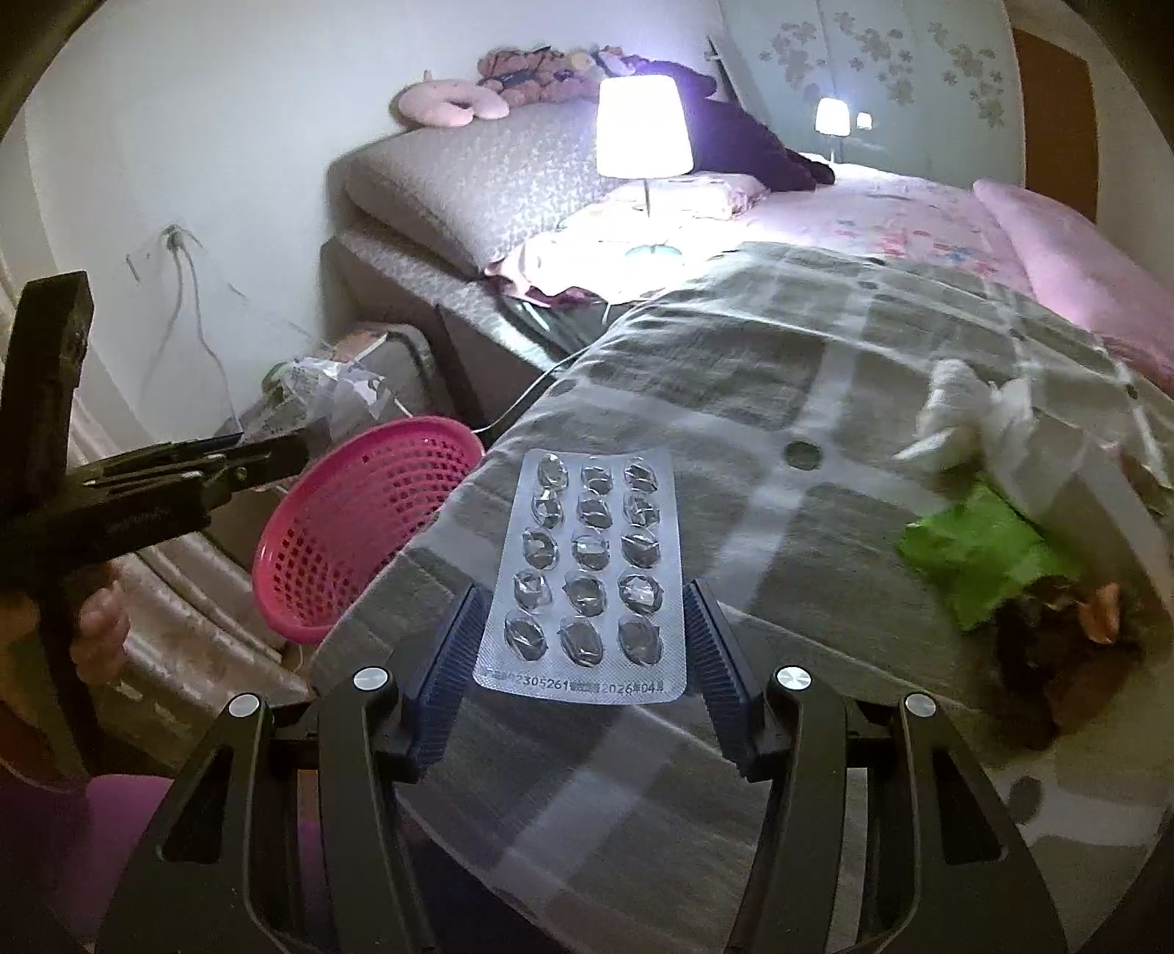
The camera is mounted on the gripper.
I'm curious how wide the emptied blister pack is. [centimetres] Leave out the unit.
5.4

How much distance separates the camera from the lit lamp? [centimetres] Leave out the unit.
56.6

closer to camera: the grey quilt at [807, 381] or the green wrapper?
green wrapper

